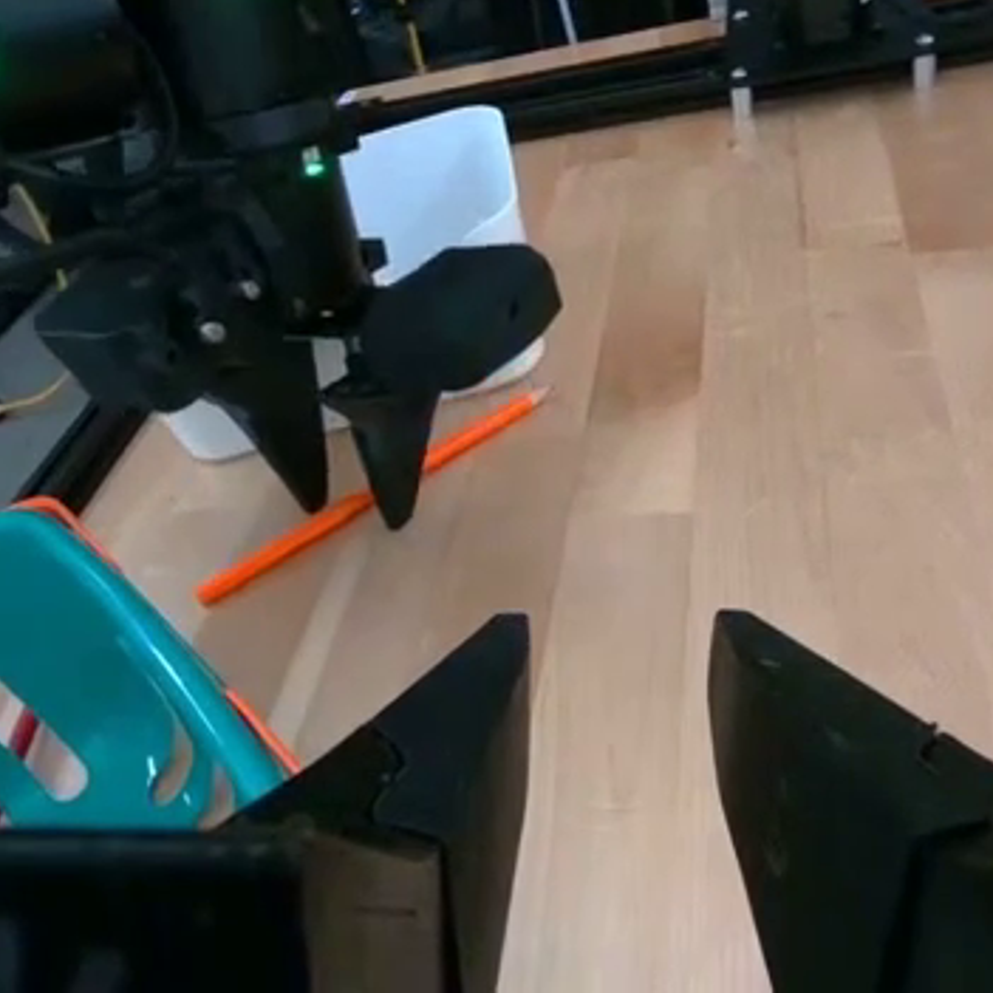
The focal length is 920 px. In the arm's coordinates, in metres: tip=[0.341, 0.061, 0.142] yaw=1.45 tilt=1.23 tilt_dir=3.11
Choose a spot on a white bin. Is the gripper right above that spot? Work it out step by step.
White bin: at (428, 171)
Spot straight below the gripper: below the image
Offset right in the image ≈ -0.087 m
Offset up in the image ≈ 0.381 m
Image right, in the arm's axes = (cos(yaw), sin(yaw)) = (cos(1.45), sin(1.45)) = (0.121, 0.993)
Image up, in the arm's axes = (-sin(yaw), cos(yaw)) = (-0.993, 0.121)
Move = offset right × image right + offset up × image up = -0.087 × (0.121, 0.993) + 0.381 × (-0.993, 0.121) = (-0.389, -0.040) m
Goal = tip + move = (0.341, 0.061) + (-0.389, -0.040) = (-0.048, 0.021) m
Length of the move = √((-0.389)² + (-0.040)²) = 0.391 m
Lined up (within 0.02 m)? 0.391 ≥ 0.02, so no
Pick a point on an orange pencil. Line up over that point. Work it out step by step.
Orange pencil: at (510, 414)
Spot straight below the gripper: below the image
Offset right in the image ≈ -0.058 m
Offset up in the image ≈ 0.257 m
Image right, in the arm's axes = (cos(yaw), sin(yaw)) = (cos(1.45), sin(1.45)) = (0.121, 0.993)
Image up, in the arm's axes = (-sin(yaw), cos(yaw)) = (-0.993, 0.121)
Move = offset right × image right + offset up × image up = -0.058 × (0.121, 0.993) + 0.257 × (-0.993, 0.121) = (-0.262, -0.026) m
Goal = tip + move = (0.341, 0.061) + (-0.262, -0.026) = (0.079, 0.035) m
Length of the move = √((-0.262)² + (-0.026)²) = 0.263 m
Lined up to begin with (within 0.02 m)? 0.263 ≥ 0.02, so no
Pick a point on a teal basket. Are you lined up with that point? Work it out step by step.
Teal basket: at (7, 609)
Spot straight below the gripper: below the image
Offset right in the image ≈ -0.202 m
Offset up in the image ≈ 0.122 m
Image right, in the arm's axes = (cos(yaw), sin(yaw)) = (cos(1.45), sin(1.45)) = (0.121, 0.993)
Image up, in the arm's axes = (-sin(yaw), cos(yaw)) = (-0.993, 0.121)
Move = offset right × image right + offset up × image up = -0.202 × (0.121, 0.993) + 0.122 × (-0.993, 0.121) = (-0.146, -0.186) m
Goal = tip + move = (0.341, 0.061) + (-0.146, -0.186) = (0.195, -0.125) m
Length of the move = √((-0.146)² + (-0.186)²) = 0.236 m
Lined up (within 0.02 m)? 0.236 ≥ 0.02, so no
